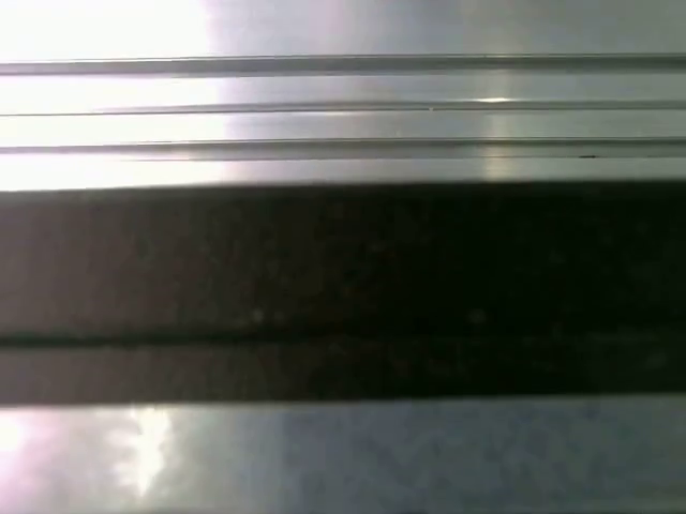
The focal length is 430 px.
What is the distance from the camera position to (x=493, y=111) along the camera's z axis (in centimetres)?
19.8

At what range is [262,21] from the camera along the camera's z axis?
0.198 m

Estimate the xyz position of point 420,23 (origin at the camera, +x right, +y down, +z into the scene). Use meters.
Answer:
(0.037, -0.112, 0.197)

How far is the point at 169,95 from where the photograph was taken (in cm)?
19.8

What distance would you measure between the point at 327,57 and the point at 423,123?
0.055 meters

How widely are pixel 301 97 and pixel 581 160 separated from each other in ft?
0.443

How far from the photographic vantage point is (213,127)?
198 mm

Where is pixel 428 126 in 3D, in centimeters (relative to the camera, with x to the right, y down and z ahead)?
(4.1, -6.3, 19.8)

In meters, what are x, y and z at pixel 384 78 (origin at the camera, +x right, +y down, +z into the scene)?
(0.020, -0.085, 0.198)

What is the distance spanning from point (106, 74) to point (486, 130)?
0.181 metres

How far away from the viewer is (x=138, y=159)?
20.0cm

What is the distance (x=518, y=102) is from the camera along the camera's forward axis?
19.6 cm

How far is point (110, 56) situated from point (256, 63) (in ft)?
0.227

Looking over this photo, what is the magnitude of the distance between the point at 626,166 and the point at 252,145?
0.580 ft

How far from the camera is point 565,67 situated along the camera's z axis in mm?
196

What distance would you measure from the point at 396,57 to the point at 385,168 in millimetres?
52

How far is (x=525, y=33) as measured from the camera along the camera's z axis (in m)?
0.197

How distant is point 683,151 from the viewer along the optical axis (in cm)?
19.8
